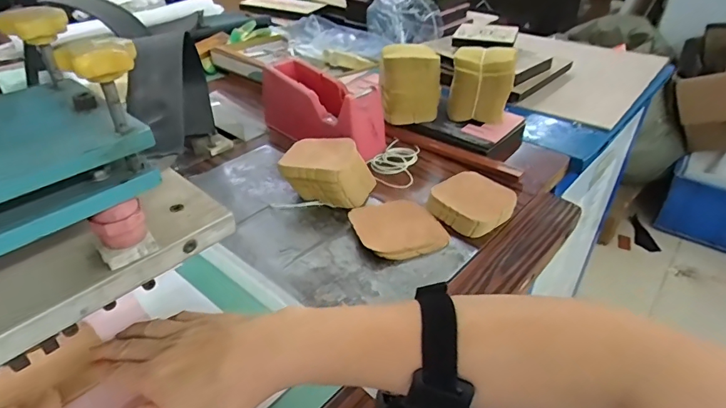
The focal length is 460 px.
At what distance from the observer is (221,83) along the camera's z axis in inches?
34.31

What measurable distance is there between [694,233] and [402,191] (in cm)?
179.6

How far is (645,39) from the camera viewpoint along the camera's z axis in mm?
1531

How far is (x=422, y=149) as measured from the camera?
2.118ft

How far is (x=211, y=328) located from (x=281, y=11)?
1015 millimetres

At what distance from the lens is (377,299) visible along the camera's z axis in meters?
0.42

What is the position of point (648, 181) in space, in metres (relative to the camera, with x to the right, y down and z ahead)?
(1.123, -0.088, 1.796)

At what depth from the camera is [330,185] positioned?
51.1 centimetres

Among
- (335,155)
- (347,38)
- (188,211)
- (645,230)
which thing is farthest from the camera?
(645,230)

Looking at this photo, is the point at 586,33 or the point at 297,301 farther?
the point at 586,33

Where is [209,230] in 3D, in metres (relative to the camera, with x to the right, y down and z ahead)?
(-0.116, 0.020, 0.343)

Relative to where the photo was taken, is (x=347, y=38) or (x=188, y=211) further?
(x=347, y=38)

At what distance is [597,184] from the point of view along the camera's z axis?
0.95 metres

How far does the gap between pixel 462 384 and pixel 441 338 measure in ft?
0.10

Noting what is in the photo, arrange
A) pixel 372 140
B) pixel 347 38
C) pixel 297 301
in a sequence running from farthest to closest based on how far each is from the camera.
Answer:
pixel 347 38, pixel 372 140, pixel 297 301

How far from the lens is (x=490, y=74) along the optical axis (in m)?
0.60

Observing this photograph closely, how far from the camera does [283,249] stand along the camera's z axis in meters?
0.48

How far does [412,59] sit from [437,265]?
0.31 metres

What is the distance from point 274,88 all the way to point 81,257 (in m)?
0.41

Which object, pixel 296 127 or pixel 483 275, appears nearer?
pixel 483 275

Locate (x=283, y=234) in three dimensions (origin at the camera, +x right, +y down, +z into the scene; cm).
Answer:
(-8.7, 3.4, 49.9)

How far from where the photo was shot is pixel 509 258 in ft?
1.53

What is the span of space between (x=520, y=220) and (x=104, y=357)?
0.42m
